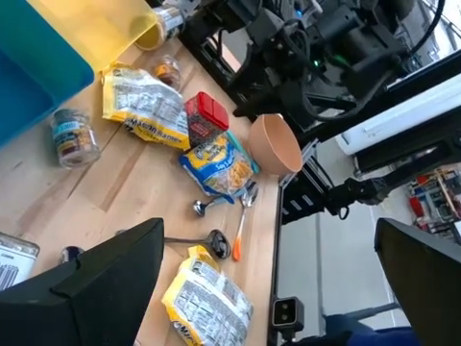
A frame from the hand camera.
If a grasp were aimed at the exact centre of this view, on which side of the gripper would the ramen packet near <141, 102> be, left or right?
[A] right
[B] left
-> B
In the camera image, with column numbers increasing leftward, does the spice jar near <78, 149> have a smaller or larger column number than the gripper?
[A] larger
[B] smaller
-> A
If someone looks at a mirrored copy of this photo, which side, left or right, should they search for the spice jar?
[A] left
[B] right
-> B
